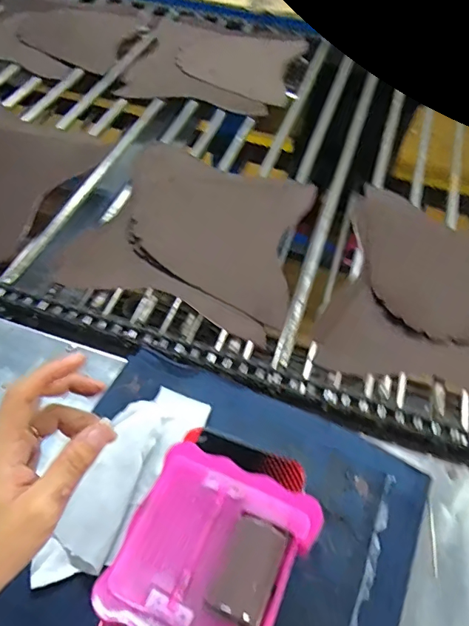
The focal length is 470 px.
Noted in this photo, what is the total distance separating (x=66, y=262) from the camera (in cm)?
60.7

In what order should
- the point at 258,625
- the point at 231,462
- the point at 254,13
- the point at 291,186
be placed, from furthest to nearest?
the point at 254,13 → the point at 291,186 → the point at 231,462 → the point at 258,625

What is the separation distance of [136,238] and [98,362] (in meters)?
0.19

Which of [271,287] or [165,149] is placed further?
[165,149]

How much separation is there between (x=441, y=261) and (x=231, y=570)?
52.7cm

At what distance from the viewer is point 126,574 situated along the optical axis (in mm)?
268

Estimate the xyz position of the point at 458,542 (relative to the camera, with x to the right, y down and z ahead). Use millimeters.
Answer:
(193, 198, 409)

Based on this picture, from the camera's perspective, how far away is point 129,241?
0.61 metres

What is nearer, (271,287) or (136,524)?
(136,524)

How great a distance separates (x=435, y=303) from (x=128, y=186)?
0.46 m

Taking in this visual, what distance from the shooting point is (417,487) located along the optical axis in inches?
17.04

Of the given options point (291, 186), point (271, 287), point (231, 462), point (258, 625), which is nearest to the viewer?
point (258, 625)

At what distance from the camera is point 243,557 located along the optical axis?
0.28 meters

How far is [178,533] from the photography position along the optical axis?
0.924 feet

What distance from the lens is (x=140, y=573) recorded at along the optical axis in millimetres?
269

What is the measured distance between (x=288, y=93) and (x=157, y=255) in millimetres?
448

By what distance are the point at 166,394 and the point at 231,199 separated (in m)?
0.32

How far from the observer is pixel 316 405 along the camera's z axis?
1.651ft

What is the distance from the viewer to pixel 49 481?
0.883ft

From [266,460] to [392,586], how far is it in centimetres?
15.8

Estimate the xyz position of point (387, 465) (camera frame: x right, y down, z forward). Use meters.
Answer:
(0.143, 0.143, 0.443)

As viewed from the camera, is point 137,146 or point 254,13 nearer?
point 137,146

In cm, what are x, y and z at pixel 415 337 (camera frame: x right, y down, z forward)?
(21.0, 2.9, 55.1)
